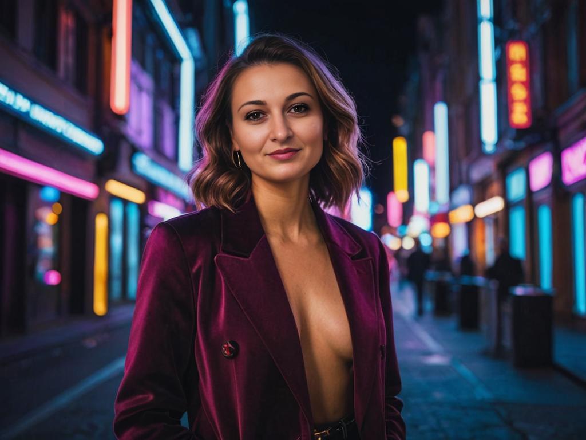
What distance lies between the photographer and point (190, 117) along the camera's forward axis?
23.5 metres

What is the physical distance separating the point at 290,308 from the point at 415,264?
15697 mm

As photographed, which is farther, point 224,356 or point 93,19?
point 93,19

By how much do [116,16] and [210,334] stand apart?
51.0 feet

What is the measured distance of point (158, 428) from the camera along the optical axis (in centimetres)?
163

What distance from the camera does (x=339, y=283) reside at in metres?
2.03

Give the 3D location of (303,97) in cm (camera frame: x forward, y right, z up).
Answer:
(202, 3, 40)

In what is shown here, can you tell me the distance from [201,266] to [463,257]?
54.6ft

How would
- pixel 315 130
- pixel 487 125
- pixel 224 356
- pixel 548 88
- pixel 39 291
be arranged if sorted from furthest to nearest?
pixel 487 125
pixel 548 88
pixel 39 291
pixel 315 130
pixel 224 356

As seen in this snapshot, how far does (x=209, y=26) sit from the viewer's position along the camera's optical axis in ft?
104

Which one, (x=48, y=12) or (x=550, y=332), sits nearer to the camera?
(x=550, y=332)

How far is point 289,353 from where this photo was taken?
5.62ft

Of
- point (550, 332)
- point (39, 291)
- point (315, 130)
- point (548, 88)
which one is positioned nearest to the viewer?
point (315, 130)

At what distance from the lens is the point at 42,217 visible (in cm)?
1324

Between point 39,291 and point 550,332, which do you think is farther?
point 39,291

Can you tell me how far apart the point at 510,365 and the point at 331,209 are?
725 centimetres

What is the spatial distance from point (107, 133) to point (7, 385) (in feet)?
32.3

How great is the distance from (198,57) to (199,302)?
27.7 m

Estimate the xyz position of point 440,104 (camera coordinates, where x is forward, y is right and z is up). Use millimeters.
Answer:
(30703, 7294, 5708)

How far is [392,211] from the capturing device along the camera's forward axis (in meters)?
63.5

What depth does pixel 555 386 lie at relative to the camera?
735cm

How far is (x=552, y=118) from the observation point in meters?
14.7

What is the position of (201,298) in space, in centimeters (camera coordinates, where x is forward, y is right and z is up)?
(172, -25, -22)
